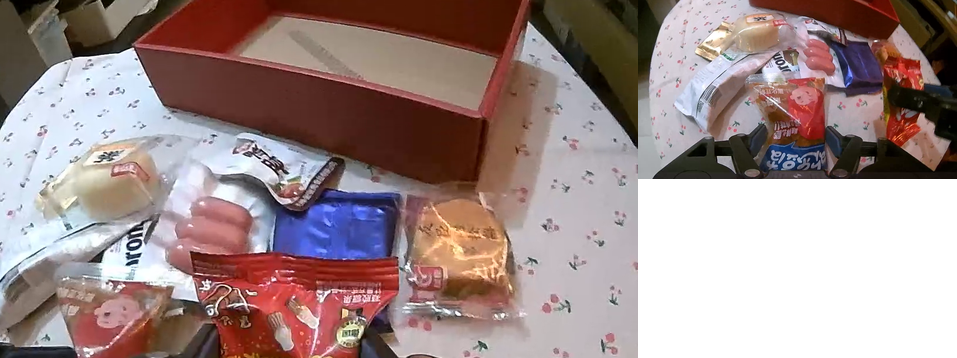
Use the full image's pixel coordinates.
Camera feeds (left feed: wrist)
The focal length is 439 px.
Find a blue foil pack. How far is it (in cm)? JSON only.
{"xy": [334, 227], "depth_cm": 26.0}
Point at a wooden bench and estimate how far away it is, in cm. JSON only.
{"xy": [595, 30], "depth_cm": 33.6}
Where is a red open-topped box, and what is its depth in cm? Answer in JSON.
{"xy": [312, 109], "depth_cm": 28.6}
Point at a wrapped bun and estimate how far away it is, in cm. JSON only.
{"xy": [105, 185], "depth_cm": 26.5}
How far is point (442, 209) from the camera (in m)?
0.237
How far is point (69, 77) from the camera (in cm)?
45.4
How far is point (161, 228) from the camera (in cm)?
26.0
